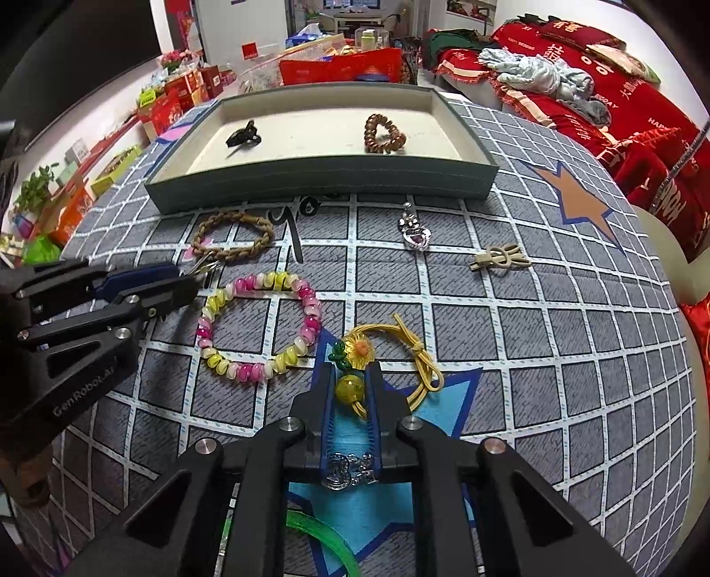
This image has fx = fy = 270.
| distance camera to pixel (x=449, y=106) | 9.2 inches |
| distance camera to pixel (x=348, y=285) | 6.2 inches |
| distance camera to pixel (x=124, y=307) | 3.7 inches |
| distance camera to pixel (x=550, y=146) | 10.8 inches |
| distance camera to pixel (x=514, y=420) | 4.6 inches |
